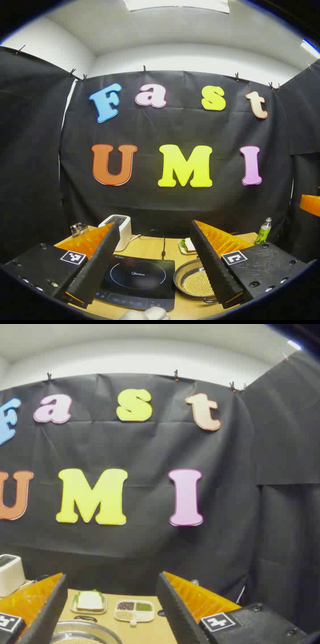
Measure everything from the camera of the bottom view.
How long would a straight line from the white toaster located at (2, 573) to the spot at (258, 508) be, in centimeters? approx. 137.7 cm
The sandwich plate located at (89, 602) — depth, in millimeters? approx. 541 mm
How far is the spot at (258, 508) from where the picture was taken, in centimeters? approx. 100.8 cm
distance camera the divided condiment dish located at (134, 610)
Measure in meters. approx. 0.557 m
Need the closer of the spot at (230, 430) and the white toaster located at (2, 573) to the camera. the white toaster located at (2, 573)
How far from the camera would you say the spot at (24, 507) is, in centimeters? approx. 76.7 cm
